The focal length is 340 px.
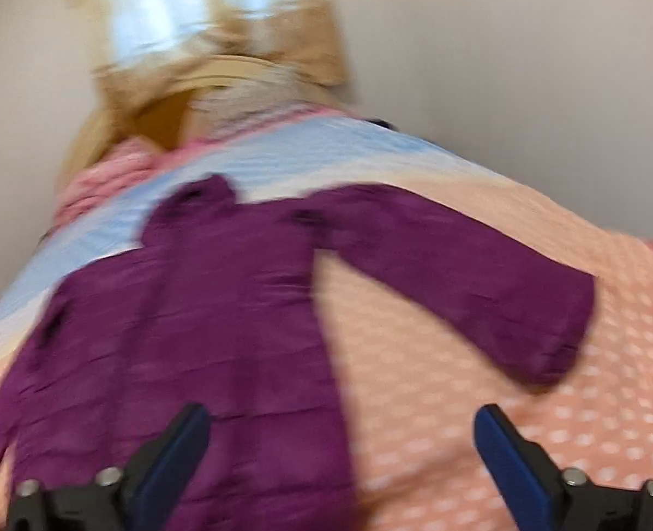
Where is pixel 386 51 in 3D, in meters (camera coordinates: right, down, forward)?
(0.345, -1.340, 1.738)

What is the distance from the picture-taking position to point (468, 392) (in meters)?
0.213

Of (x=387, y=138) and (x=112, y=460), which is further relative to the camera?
(x=387, y=138)

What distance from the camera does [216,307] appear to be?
0.338 meters

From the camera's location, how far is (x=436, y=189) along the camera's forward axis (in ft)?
1.590

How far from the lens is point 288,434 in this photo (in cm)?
21.4

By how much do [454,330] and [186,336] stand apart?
25.4 centimetres

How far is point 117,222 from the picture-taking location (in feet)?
2.727

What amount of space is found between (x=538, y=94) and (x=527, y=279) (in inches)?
50.67

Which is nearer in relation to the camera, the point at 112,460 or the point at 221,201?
the point at 112,460

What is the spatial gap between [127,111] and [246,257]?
182.5 centimetres

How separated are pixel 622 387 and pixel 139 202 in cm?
114.1

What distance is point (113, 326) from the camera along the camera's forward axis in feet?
1.208

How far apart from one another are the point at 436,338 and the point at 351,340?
7.1cm

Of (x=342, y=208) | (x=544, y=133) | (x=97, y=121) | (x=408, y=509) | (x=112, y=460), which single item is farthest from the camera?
(x=97, y=121)

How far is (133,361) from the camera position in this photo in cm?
30.1

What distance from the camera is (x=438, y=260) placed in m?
0.312

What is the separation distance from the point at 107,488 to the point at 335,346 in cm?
22.9

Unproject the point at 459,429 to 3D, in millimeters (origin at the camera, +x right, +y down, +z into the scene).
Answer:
(89, 107, 191)

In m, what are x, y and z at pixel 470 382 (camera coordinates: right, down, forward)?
(0.106, 0.084, 0.219)

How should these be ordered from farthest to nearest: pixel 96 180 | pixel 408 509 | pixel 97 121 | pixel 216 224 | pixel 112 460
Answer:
pixel 97 121 → pixel 96 180 → pixel 216 224 → pixel 112 460 → pixel 408 509

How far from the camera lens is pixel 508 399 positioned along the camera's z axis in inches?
7.91
